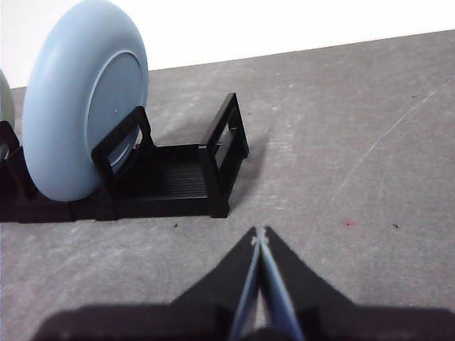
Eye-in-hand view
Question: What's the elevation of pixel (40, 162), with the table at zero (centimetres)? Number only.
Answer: 9.4

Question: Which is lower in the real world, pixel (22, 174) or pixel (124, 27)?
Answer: pixel (22, 174)

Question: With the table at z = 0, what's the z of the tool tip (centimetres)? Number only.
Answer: 12.2

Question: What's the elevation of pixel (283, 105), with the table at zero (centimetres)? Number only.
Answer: 0.0

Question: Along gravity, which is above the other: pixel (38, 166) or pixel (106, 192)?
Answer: pixel (38, 166)

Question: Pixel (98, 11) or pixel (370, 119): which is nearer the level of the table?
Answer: pixel (370, 119)

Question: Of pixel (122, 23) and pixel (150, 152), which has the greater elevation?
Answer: pixel (122, 23)

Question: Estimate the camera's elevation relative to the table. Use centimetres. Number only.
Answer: 21.6

